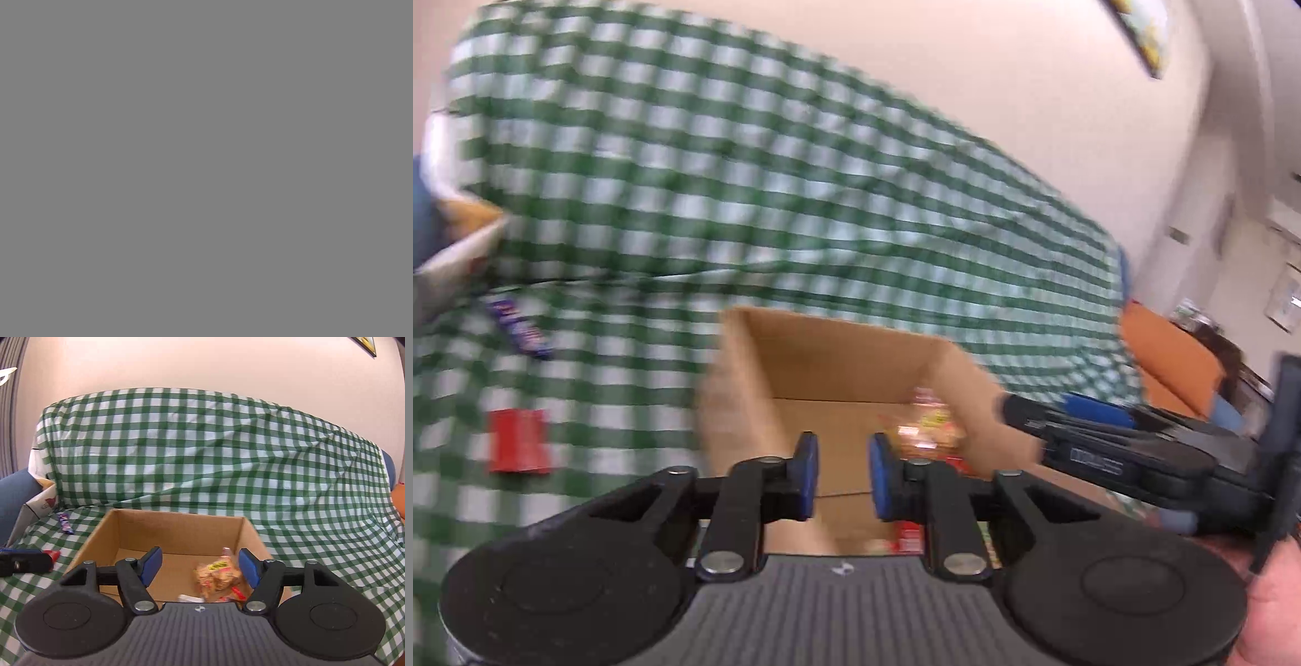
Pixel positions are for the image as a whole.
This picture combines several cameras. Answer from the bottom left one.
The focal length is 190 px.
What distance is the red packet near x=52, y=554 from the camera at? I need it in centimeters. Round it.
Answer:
I'd estimate 34 cm.
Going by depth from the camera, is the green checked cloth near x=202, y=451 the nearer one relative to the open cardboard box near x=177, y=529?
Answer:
No
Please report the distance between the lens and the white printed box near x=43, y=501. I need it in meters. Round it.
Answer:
0.43 m.
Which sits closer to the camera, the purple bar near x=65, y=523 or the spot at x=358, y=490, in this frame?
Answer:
Closer: the purple bar near x=65, y=523
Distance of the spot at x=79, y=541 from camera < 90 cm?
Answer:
Yes
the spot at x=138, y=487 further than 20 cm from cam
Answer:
Yes
